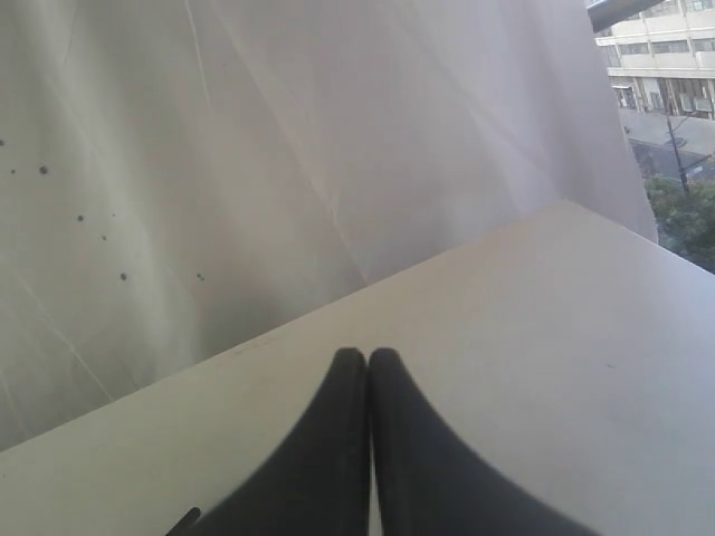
closer to camera: point (307, 286) or point (701, 335)?
Point (701, 335)
Compute the norm of the vector from point (394, 160) to point (546, 44). Report lengths in centimetres.
Approx. 25.4 centimeters
Work out how far point (511, 207) is from the camera's viewpoint. Report lengths in centimetres.
Approx. 81.9 centimeters
Could you estimate how far point (160, 195) is from the camera, in centimetres?
Approx. 78.9 centimeters
Taking 150 centimeters as the threshold, is point (374, 151) beyond it from the camera? Write 1 for yes and 0 for no.
0
Give me the range from the camera to point (546, 44). Report lengths in centimetres.
Approx. 74.8 centimeters
I'd like the distance from the camera to point (394, 160). Report lengths in centimetres.
Approx. 79.2 centimeters
How much distance lies between point (511, 207) and point (160, 195), point to point, in centimetres?
Approx. 51.1 centimeters
